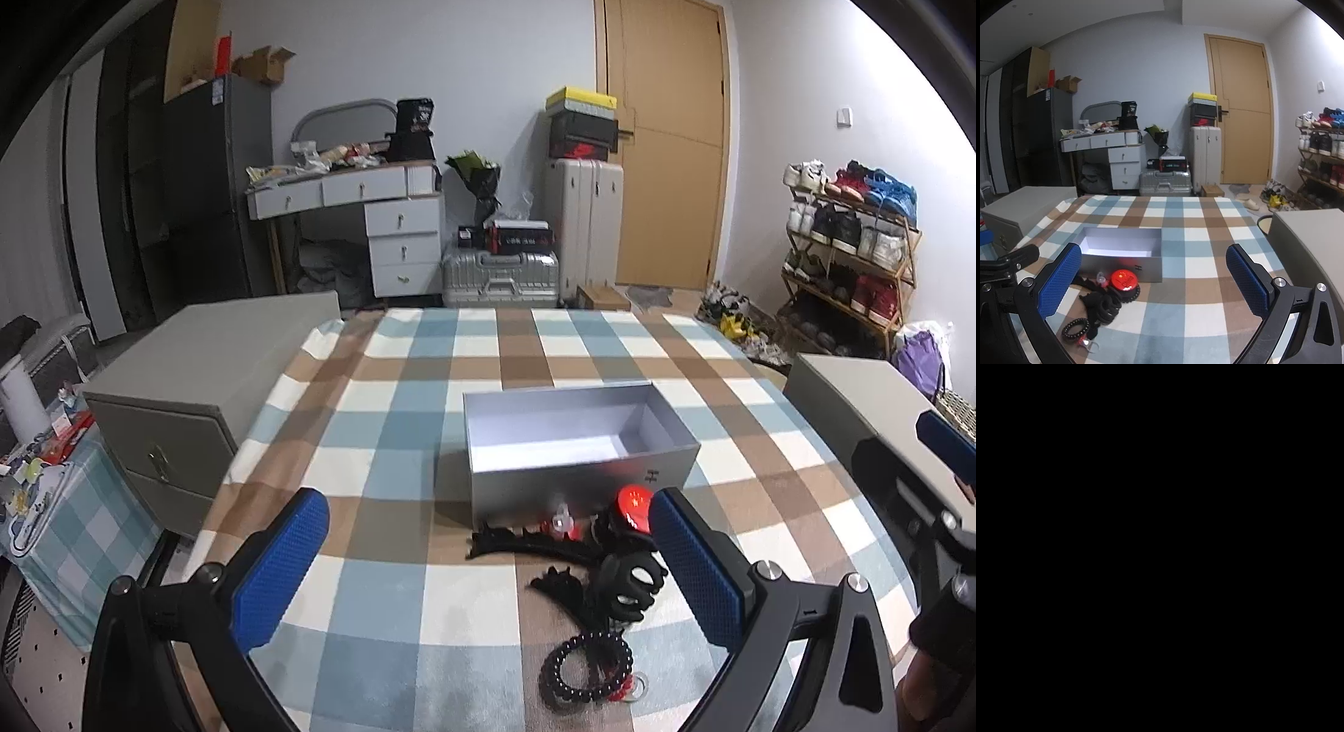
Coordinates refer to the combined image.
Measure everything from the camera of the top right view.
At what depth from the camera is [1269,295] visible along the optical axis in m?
0.054

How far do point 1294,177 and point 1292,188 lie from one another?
0.148 meters

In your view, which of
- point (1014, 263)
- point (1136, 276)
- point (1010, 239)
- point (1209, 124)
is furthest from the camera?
point (1209, 124)

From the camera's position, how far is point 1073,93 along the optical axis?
6.525 feet

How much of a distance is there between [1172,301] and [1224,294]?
3.62 inches

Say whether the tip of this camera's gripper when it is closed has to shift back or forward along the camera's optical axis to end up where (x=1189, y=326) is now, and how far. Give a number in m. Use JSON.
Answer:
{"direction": "forward", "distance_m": 0.060}

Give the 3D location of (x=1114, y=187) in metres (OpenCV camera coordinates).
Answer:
(-0.528, 0.061, 1.877)

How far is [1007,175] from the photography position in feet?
6.462

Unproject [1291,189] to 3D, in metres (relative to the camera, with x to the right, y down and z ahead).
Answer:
(1.596, 0.058, 1.693)

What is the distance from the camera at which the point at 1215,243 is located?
1.276 ft

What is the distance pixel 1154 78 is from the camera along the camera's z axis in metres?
1.900

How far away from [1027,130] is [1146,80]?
1689 millimetres

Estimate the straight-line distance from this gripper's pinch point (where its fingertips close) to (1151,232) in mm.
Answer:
240

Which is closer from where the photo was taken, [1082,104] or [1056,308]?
[1056,308]

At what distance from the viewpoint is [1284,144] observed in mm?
1828

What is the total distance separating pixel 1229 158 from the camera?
7.036 ft

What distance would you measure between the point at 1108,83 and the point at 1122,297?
7.765ft

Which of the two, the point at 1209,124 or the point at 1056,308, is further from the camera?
the point at 1209,124

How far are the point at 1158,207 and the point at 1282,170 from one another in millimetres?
2109

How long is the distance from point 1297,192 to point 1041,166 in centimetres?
294.5

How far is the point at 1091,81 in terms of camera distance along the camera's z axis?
1.941 m

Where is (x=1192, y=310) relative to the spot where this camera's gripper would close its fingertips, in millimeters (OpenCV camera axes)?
(55, 155, 89)

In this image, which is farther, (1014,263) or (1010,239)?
(1010,239)

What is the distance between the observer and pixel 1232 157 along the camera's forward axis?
7.009 feet

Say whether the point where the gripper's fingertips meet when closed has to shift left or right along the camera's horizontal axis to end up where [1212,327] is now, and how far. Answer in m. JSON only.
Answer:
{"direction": "right", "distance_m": 0.083}

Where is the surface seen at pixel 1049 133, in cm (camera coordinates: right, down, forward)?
(-132.4, -60.3, 168.4)

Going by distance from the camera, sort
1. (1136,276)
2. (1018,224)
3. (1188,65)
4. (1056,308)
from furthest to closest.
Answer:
(1188,65)
(1018,224)
(1136,276)
(1056,308)
